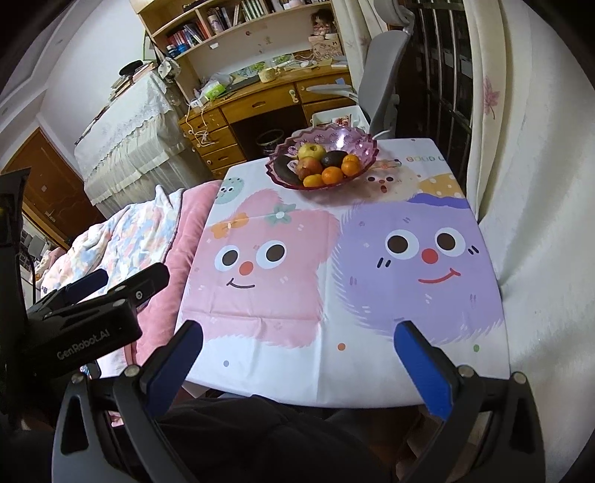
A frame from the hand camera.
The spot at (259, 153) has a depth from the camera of 1675mm.
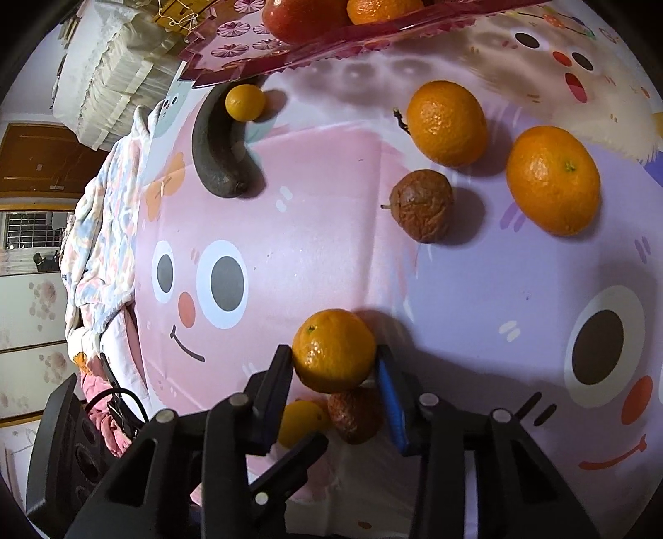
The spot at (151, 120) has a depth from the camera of 520mm.
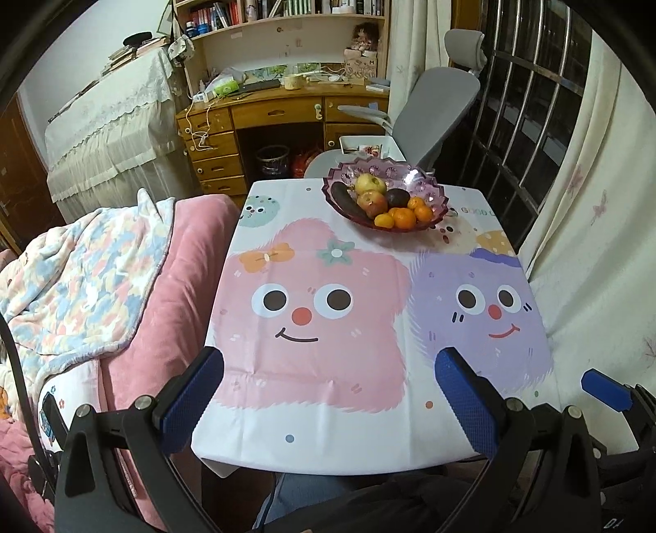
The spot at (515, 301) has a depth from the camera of 419mm.
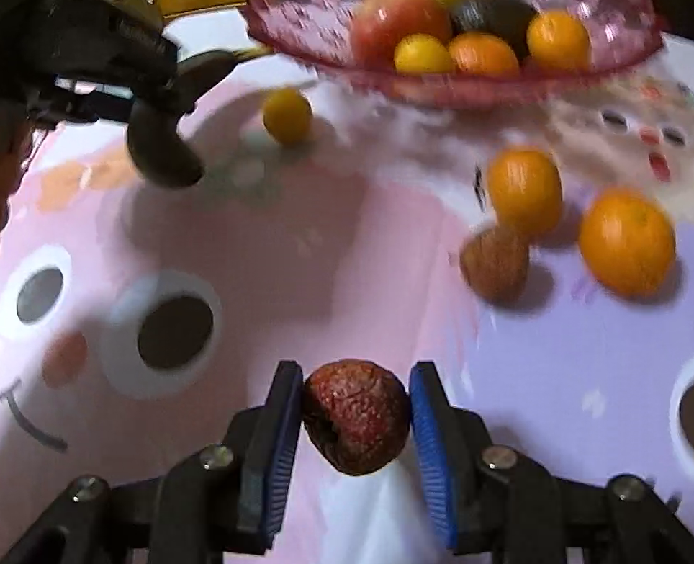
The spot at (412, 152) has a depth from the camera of 238mm.
